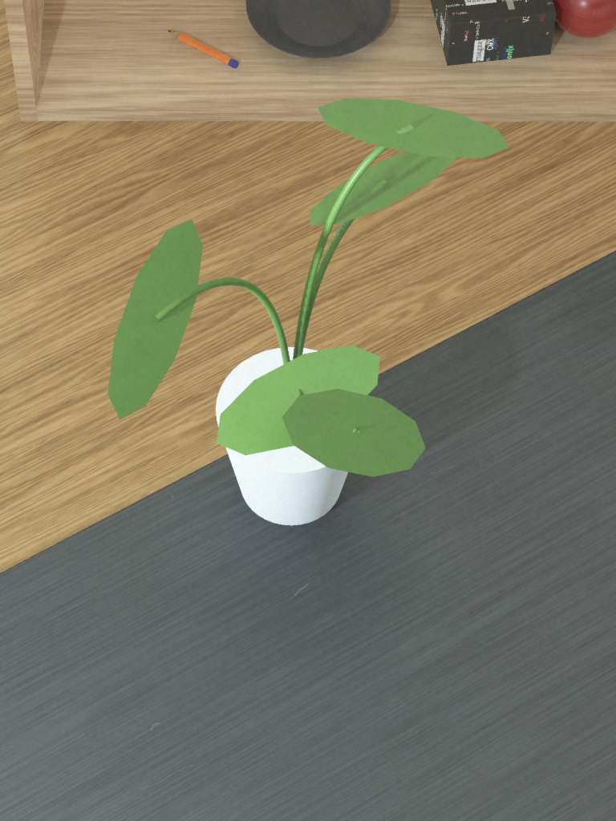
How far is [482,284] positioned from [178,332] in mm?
1255

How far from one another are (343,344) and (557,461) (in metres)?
0.947

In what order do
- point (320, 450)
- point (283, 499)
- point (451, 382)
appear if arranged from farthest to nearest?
point (451, 382)
point (283, 499)
point (320, 450)

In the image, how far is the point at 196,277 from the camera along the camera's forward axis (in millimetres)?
1080

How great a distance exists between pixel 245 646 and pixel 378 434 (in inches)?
6.45

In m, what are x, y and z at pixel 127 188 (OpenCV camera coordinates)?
(-0.186, -0.229, 2.374)

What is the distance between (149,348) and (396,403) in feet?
1.016

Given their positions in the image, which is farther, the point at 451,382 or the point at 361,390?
the point at 451,382

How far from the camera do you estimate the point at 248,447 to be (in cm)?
115.7

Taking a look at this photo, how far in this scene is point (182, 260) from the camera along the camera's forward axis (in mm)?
1071

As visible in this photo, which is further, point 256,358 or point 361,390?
point 256,358

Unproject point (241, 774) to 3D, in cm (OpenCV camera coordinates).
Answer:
(-3.5, 19.2, 121.9)

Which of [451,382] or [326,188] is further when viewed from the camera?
[326,188]

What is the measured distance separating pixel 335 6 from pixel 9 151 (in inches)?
15.33

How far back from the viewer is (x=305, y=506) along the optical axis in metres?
1.282

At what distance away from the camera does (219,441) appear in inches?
45.51

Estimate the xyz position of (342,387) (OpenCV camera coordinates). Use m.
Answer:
(0.018, -0.012, 1.177)

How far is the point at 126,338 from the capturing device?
105.9 cm

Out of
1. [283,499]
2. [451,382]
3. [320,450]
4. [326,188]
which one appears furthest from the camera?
[326,188]

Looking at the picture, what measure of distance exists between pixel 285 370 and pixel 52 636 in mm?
212

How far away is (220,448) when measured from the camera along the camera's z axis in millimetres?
2197

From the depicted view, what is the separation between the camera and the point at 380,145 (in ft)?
3.642

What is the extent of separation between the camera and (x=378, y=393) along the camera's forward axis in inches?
53.40
